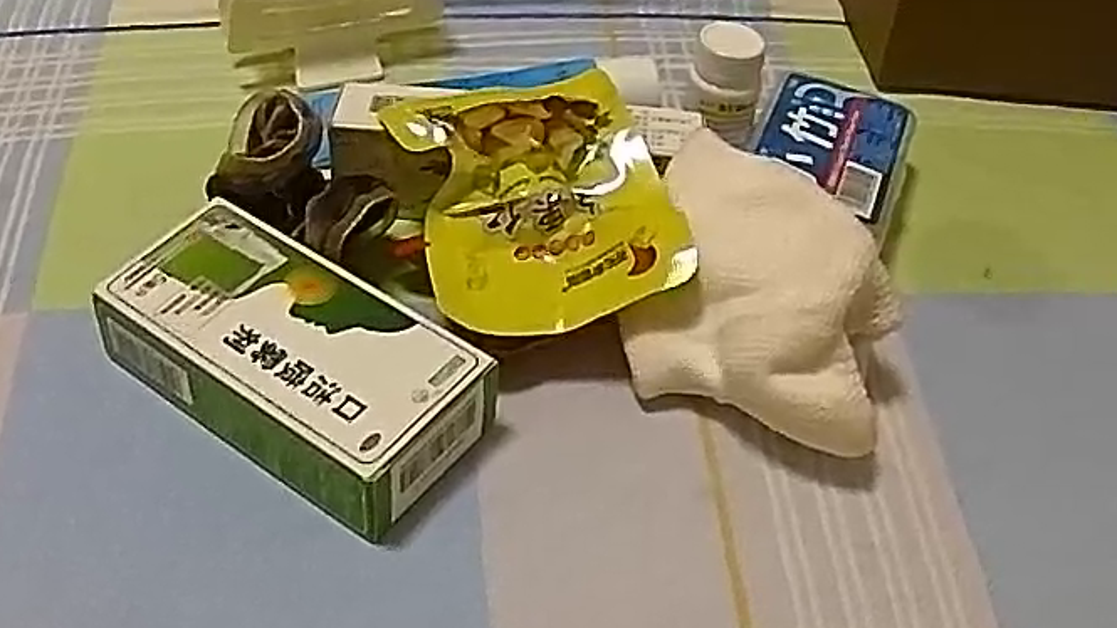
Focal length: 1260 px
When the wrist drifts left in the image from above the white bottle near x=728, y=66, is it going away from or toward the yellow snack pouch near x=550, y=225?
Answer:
Toward.
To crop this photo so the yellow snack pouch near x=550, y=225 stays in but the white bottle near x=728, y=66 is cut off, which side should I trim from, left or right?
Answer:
Right.
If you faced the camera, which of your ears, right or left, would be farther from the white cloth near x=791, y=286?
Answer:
Right.
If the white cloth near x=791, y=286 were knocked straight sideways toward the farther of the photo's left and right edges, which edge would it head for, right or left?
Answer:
Left.
